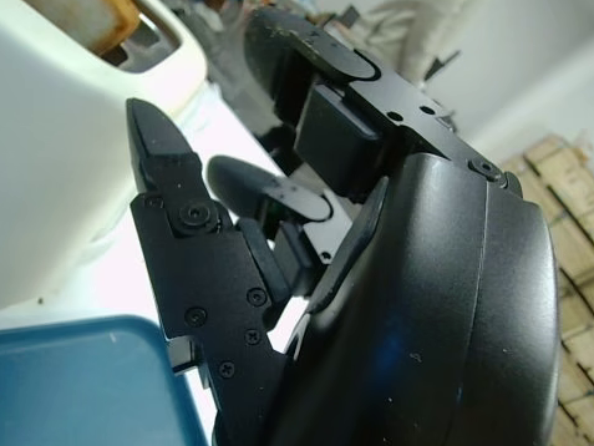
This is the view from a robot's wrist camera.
Input: Which lies at the greater depth: the toaster at column 19, row 150 or point column 569, row 237?
Output: Point column 569, row 237 is further.
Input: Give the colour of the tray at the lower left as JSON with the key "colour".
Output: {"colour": "blue"}
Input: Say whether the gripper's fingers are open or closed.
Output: Open
Input: How far would I have to move to get from point column 123, row 419 to the toaster at column 19, row 150 in a straight line in inches?
Output: Somewhere around 6 inches.
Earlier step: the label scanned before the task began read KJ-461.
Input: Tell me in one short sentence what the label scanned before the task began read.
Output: The scanned label read KJ-461.
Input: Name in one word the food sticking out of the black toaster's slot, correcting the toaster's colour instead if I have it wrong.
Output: White
Input: how far away is the toast at column 106, row 0 from point column 62, row 176
Answer in inches.
Output: Around 3 inches, point to point.
